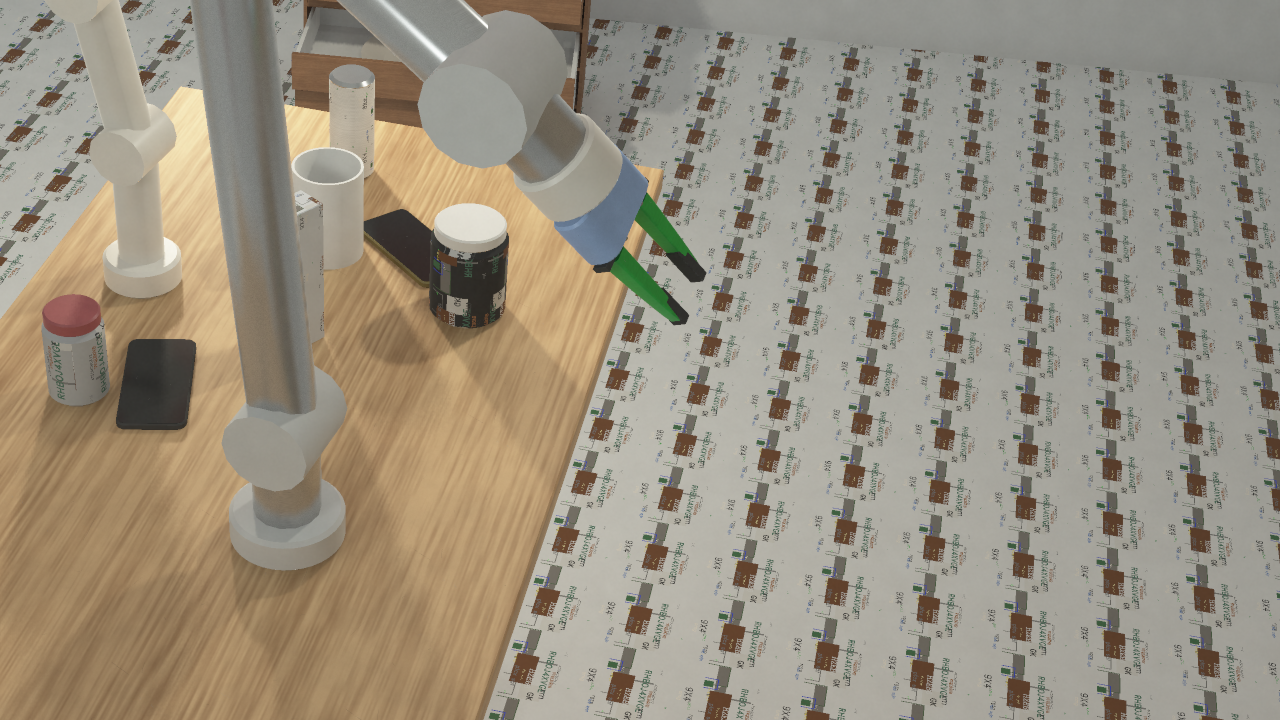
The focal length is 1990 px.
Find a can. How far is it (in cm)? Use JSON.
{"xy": [353, 112], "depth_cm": 232.3}
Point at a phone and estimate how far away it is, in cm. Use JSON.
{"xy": [402, 242], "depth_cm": 227.6}
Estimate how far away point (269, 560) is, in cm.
183.2
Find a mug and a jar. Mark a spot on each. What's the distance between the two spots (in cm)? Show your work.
Mug: pixel (339, 199), depth ≈ 218.3 cm
Jar: pixel (468, 265), depth ≈ 211.2 cm
Offset in the image plane ≈ 16.6 cm
Depth offset = 218.3 − 211.2 = 7.1 cm
Total distance = √(offset in the image plane² + depth offset²) = √(16.6² + 7.1²) = 18.1 cm
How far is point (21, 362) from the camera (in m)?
2.054
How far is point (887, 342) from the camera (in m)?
3.800
